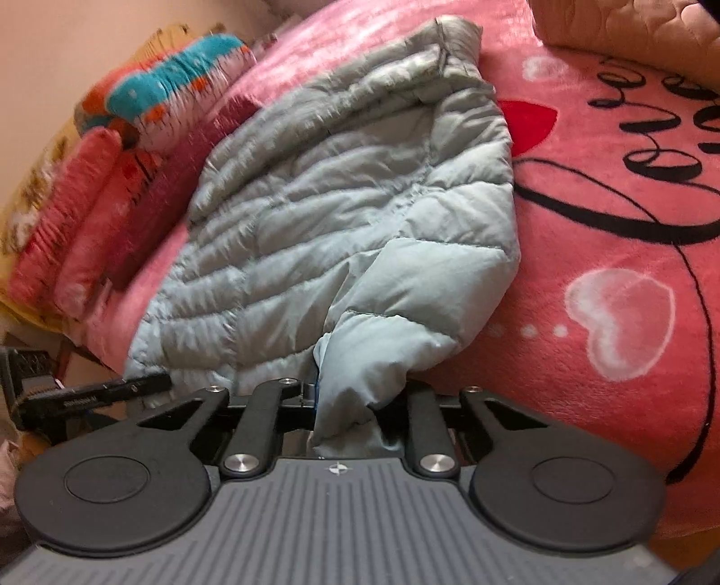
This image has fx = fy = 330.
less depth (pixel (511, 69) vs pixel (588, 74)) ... pixel (588, 74)
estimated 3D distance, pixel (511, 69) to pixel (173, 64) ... 117.8 centimetres
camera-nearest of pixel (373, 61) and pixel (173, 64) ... pixel (373, 61)
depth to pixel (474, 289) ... 11.3 centimetres
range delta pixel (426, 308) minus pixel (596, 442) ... 5.9 centimetres
